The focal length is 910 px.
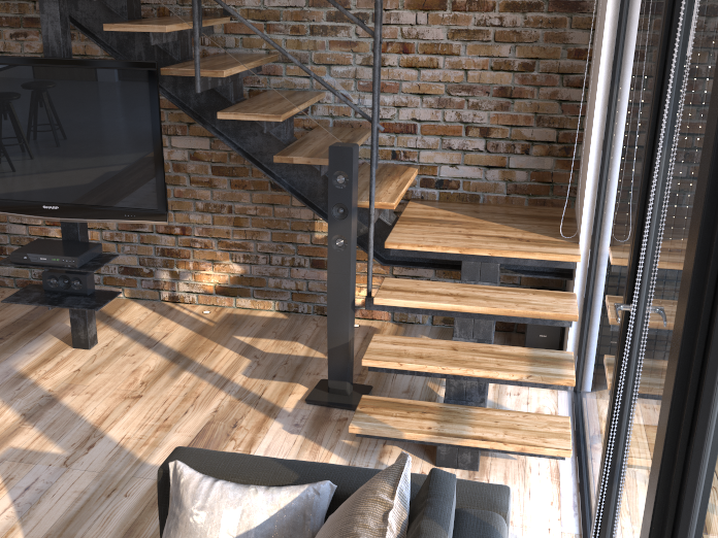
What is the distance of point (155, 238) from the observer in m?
5.45

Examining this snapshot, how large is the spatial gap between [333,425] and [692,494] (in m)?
2.56

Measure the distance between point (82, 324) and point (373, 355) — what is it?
1.76 m

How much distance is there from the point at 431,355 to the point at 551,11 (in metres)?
1.92

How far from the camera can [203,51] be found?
5064 millimetres

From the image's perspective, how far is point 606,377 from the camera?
3.18 meters

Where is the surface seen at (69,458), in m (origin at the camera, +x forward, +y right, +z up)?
(3.73, -1.20, -0.79)

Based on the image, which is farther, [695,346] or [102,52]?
[102,52]

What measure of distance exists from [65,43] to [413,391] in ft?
7.71

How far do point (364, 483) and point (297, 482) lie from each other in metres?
0.19

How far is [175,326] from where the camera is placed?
17.0ft

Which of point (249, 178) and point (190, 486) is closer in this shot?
point (190, 486)

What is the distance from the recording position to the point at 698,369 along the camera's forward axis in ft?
5.24

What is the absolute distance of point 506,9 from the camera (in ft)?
15.5

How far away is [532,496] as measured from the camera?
3543 mm

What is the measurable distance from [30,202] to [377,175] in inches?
68.2

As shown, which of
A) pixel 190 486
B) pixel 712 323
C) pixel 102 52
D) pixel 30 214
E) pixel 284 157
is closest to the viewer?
pixel 712 323

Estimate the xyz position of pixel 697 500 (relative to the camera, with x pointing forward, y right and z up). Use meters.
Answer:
(1.61, 0.60, -0.41)

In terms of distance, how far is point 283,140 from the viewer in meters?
4.57

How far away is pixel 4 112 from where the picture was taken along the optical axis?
4.35m

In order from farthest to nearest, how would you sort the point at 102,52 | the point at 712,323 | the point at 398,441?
the point at 102,52 → the point at 398,441 → the point at 712,323

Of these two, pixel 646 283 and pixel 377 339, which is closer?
pixel 646 283

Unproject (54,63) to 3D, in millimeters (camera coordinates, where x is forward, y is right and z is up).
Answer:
(4213, -1393, 937)
